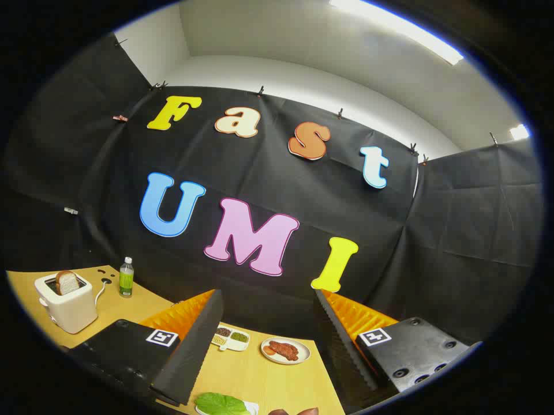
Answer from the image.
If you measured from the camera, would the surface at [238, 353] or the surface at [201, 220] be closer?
surface at [238, 353]
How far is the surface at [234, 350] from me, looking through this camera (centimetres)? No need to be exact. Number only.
45
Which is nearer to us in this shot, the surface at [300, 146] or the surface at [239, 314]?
surface at [239, 314]
